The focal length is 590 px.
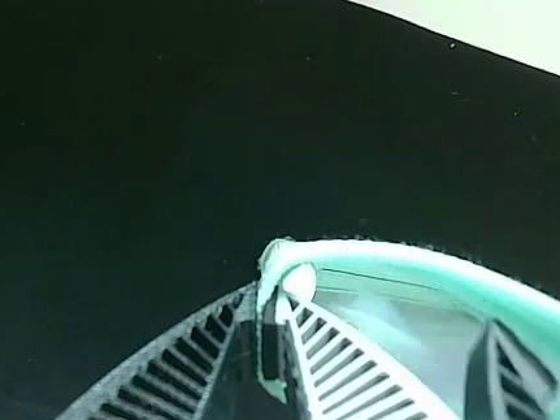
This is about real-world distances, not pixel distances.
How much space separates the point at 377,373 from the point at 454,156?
22.7 centimetres

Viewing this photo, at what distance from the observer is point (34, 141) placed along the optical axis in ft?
0.955

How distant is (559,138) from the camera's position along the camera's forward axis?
12.68 inches

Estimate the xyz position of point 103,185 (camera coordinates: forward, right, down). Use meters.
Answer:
(0.289, -0.085, -0.012)

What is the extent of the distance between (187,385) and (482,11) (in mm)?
294

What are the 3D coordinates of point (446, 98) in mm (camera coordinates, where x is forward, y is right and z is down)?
(320, 92, -62)

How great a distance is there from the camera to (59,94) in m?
0.297

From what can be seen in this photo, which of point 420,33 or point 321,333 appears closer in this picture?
point 321,333

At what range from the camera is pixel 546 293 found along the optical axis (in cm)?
29.9

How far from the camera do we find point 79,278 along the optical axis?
0.912 ft

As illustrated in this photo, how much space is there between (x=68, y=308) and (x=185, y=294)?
0.171ft

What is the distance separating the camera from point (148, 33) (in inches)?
12.18

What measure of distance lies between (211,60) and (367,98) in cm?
8.4

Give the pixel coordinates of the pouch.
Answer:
(421, 260)

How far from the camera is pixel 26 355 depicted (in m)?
0.268

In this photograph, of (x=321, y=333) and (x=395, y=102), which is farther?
(x=395, y=102)

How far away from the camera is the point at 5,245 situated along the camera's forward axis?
0.278 meters
